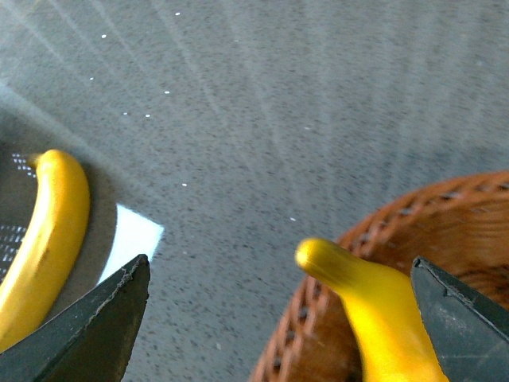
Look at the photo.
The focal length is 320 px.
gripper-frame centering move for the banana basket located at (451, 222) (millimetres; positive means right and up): [91, -21]
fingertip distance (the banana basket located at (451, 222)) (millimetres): 108
